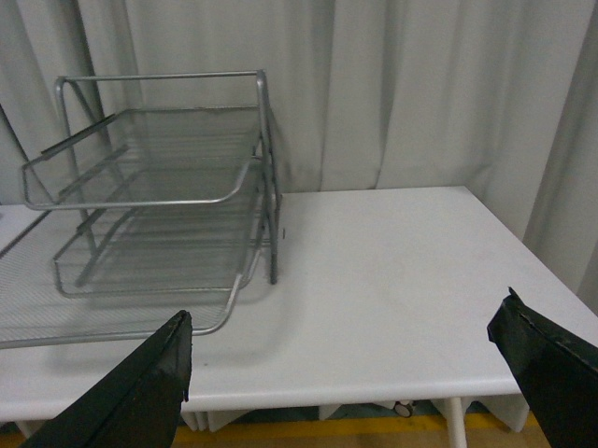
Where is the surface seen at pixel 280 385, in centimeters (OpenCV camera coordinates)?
(-2.0, 16.2, 38.3)

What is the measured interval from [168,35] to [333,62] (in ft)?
0.893

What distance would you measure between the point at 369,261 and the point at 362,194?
0.734 feet

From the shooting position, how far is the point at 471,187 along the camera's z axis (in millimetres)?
762

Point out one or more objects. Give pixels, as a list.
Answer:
- rack (160, 204)

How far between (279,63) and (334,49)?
9.4 cm

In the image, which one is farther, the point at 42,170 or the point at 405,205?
the point at 405,205

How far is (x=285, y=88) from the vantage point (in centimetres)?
65.4

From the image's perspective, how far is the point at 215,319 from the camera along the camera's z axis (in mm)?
357

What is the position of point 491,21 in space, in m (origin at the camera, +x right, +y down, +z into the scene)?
(0.317, -0.343, 0.608)

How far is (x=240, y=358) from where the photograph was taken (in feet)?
1.351

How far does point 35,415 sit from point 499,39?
82.4 cm

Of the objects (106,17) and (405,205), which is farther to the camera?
(405,205)

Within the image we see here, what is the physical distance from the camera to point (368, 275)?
0.537 meters

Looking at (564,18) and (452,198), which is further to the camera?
(452,198)

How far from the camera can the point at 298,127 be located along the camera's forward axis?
2.275 ft

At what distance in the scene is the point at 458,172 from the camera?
75.7 centimetres

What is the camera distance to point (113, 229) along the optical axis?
642mm
